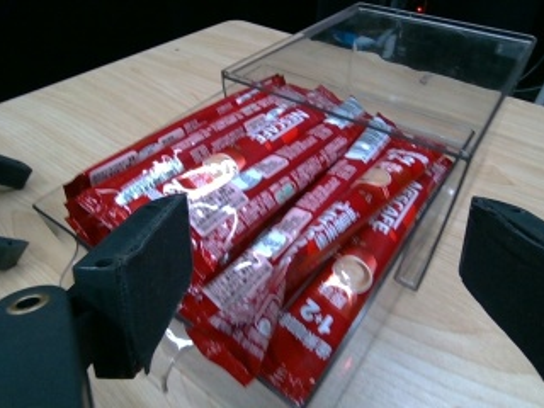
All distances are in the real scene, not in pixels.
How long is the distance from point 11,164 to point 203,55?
0.305 m

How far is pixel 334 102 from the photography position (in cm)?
21.2

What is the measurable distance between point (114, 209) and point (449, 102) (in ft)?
0.981

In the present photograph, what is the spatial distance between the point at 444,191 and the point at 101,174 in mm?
159

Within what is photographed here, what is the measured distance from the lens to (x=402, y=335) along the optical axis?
21.8cm

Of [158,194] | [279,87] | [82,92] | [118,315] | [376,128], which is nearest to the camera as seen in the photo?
[118,315]

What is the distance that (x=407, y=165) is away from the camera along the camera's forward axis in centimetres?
16.6

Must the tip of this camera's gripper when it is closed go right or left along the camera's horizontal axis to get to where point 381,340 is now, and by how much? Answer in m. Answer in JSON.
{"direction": "right", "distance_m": 0.050}

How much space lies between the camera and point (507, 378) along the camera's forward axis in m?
0.197

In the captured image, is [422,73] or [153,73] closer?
[422,73]

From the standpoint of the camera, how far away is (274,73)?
9.70 inches

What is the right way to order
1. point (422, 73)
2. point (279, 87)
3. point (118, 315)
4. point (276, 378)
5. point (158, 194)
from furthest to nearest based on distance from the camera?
point (422, 73) > point (279, 87) > point (158, 194) > point (276, 378) > point (118, 315)

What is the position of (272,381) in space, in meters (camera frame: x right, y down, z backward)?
(0.000, 0.059, -0.123)

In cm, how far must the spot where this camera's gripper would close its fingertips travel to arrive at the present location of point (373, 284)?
4.7

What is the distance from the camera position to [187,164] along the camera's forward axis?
170mm

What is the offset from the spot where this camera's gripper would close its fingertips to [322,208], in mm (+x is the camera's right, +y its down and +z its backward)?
(6, -5, -48)

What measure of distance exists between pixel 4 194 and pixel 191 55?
0.312 m

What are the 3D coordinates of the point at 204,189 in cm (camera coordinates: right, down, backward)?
(-2.7, -0.6, -15.4)

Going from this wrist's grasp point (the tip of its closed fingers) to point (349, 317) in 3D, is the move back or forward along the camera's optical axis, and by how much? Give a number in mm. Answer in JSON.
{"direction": "forward", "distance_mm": 23}

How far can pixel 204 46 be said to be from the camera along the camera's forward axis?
55.4 centimetres

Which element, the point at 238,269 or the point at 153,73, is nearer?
the point at 238,269

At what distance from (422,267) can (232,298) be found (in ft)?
0.453

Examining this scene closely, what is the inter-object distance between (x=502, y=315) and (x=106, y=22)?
3.246 feet

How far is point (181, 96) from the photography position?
1.455ft

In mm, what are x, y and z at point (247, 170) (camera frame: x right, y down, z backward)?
(-10, -14, -160)

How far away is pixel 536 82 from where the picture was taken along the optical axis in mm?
1594

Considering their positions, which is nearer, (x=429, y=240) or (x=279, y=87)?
(x=429, y=240)
